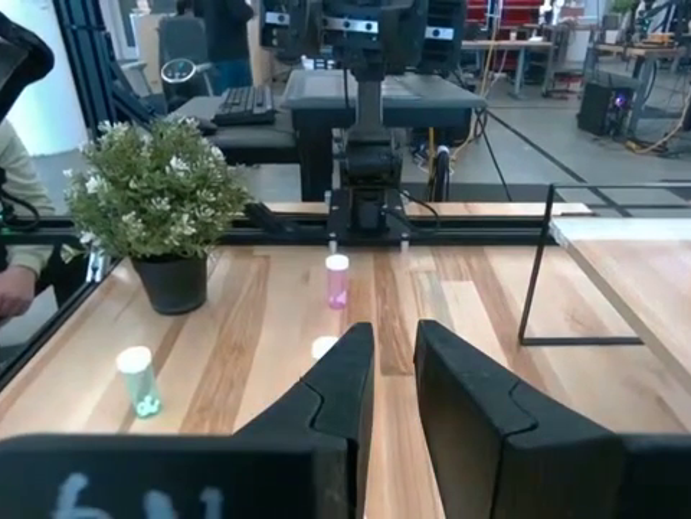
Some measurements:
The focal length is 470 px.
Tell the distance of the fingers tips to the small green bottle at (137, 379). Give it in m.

0.35

